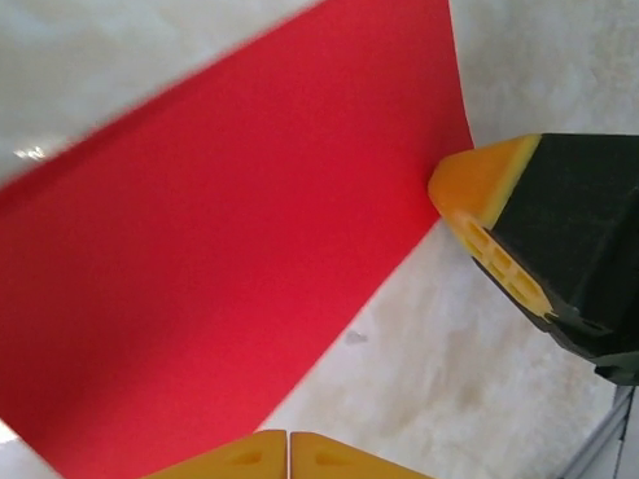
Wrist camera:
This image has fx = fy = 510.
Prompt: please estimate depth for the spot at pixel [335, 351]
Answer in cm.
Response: It's about 18.0cm away.

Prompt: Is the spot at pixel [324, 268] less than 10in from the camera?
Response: Yes.

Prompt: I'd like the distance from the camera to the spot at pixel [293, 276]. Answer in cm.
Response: Looks like 15.7cm.

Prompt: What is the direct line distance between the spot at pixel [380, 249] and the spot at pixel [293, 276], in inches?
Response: About 1.7in.

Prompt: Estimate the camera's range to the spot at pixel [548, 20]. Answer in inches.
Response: Roughly 10.1in from the viewpoint.

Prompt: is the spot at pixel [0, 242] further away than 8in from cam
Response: No.

